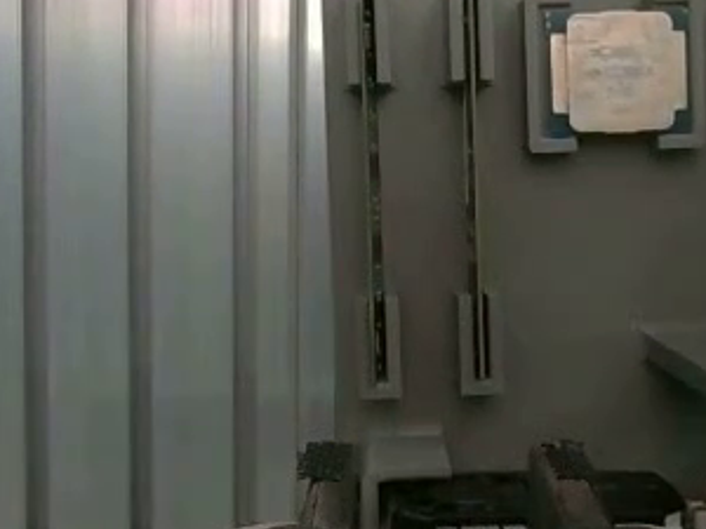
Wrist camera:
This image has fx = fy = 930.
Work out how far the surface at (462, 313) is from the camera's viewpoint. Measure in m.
0.331 meters
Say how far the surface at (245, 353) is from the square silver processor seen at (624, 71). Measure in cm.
17.5 centimeters
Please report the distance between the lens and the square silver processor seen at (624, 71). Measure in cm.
32.3 centimeters
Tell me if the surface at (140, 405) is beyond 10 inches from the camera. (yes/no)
Yes
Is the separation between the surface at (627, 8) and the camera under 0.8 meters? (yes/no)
Yes
